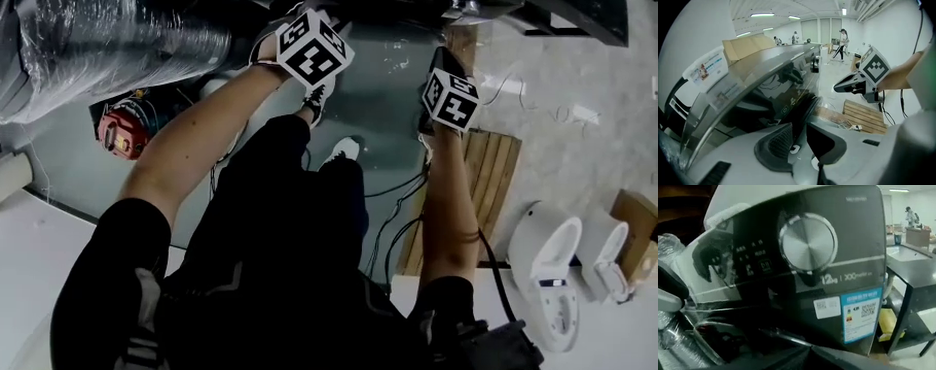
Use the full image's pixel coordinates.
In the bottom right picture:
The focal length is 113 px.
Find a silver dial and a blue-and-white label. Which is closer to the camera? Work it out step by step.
Silver dial: at (807, 243), depth ≈ 11.6 cm
Blue-and-white label: at (862, 316), depth ≈ 18.3 cm
Comparison: 11.6 < 18.3
Closer: silver dial
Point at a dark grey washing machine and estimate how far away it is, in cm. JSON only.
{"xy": [819, 274], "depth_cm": 14.7}
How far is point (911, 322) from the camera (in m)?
0.71
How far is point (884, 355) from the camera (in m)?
0.64
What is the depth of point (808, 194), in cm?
10.2
